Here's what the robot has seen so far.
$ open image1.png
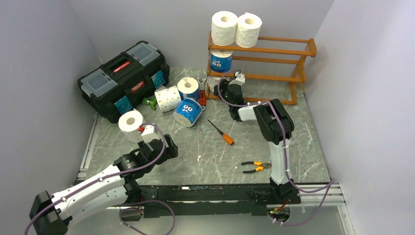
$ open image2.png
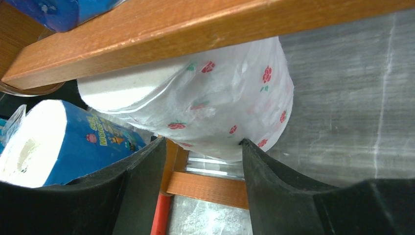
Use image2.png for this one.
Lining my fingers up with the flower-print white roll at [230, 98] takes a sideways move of 1.5 cm right.
